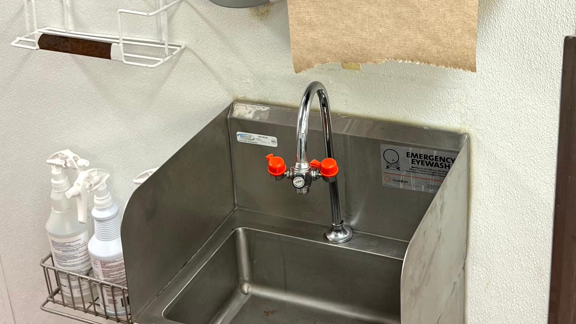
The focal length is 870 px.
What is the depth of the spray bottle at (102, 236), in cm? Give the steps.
Endpoints: (82, 171), (127, 319)
Real span: about 28.4 cm
Span in the image = sqrt((127 - 82)^2 + (319 - 171)^2) = 155 px
Depth = focal length * real span / span in the image = 870 * 28.4 / 155 = 159.4 cm
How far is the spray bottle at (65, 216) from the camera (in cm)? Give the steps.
Endpoints: (66, 149), (68, 271)
Real span: about 23.3 cm
Span in the image = sqrt((68 - 66)^2 + (271 - 149)^2) = 122 px
Depth = focal length * real span / span in the image = 870 * 23.3 / 122 = 166.2 cm
